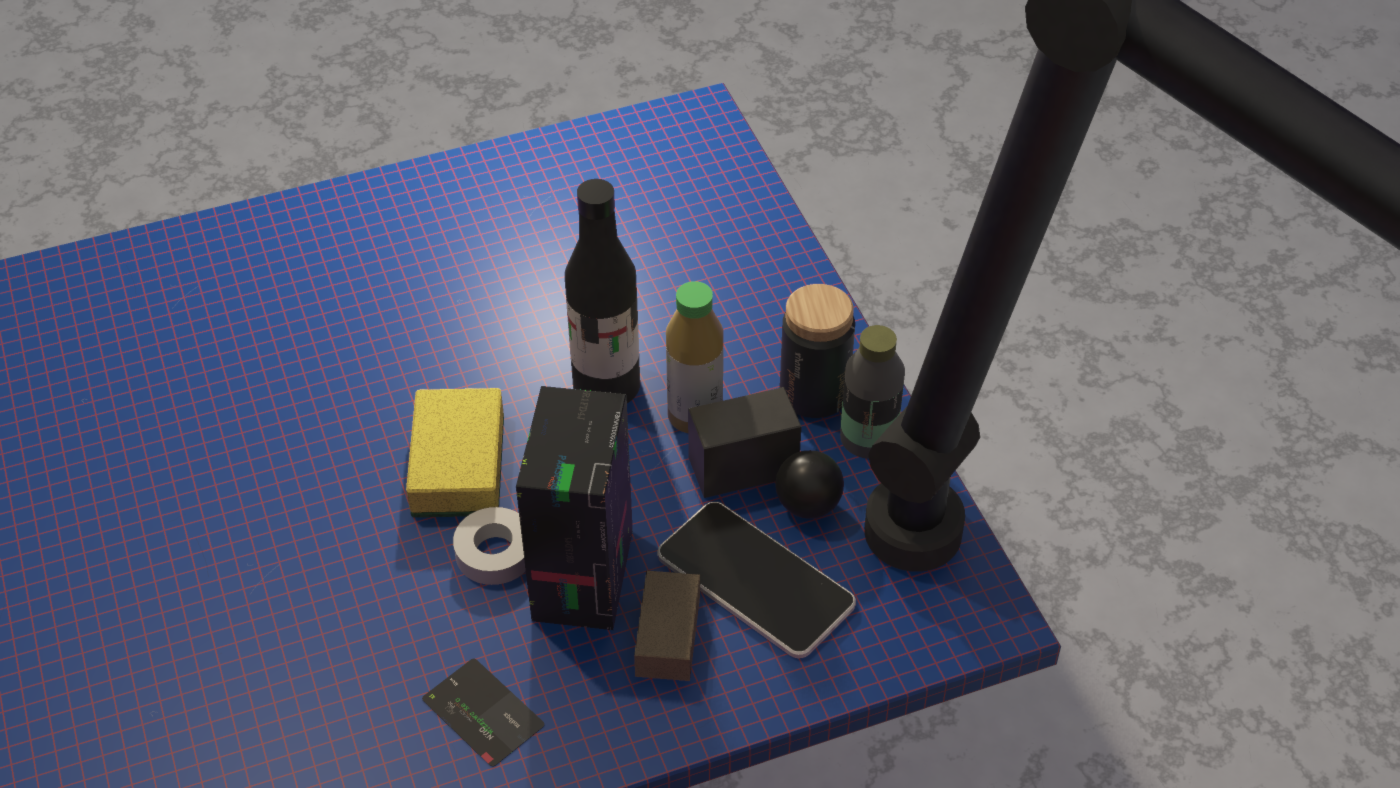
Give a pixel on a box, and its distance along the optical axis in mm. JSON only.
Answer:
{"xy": [576, 506], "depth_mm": 1423}

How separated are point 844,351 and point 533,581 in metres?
0.33

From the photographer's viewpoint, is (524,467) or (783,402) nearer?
(524,467)

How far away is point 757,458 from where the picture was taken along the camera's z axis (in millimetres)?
1608

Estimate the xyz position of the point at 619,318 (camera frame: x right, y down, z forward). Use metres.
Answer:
(-0.067, -0.063, 1.613)

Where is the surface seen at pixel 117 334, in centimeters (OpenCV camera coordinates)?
(-53.0, -5.4, 175.4)

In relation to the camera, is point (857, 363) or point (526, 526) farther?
point (857, 363)

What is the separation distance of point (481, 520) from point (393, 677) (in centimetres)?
15.4

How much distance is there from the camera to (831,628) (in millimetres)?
1532

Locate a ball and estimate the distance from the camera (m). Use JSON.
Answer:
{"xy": [809, 484], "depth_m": 1.573}

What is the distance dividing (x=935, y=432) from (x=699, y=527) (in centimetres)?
23.9

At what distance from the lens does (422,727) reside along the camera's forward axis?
4.856 ft

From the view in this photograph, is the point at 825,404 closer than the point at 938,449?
No

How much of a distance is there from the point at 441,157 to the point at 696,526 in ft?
1.74

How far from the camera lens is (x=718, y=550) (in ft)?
5.19

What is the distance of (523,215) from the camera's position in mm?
1857

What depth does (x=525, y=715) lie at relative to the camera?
1.49 meters

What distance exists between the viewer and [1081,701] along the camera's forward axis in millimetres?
2412

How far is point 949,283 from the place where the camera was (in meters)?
2.90
